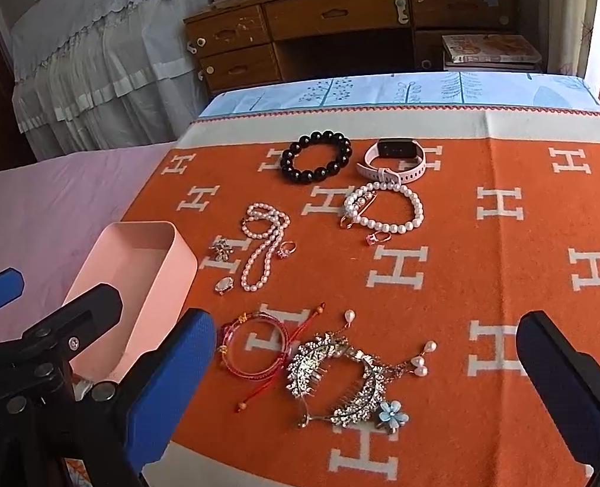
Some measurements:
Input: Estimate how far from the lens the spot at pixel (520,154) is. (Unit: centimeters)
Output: about 34.0 cm
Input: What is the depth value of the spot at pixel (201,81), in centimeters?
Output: about 145.7 cm
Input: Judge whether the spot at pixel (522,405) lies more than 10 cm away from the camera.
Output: yes
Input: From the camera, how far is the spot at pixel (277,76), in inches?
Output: about 50.1 in
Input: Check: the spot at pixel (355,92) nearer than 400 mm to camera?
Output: no
